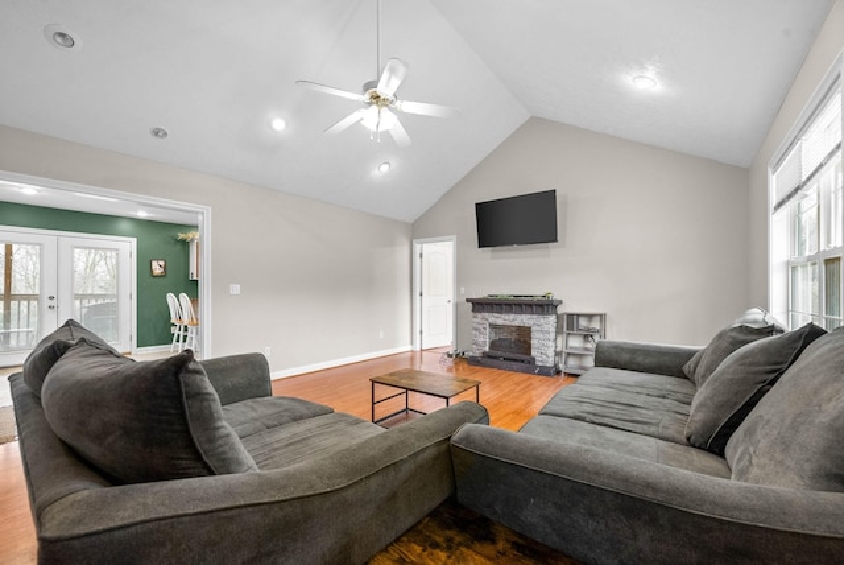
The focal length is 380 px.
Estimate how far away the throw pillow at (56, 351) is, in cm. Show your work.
Edges: (24, 382), (103, 339)
Actual size ~ 29.3 cm
Size in pixels = sqrt((103 - 24)**2 + (382 - 339)**2) = 90 px
Depth = focal length * actual size / size in pixels = 380 * 29.3 / 90 = 123.7 cm
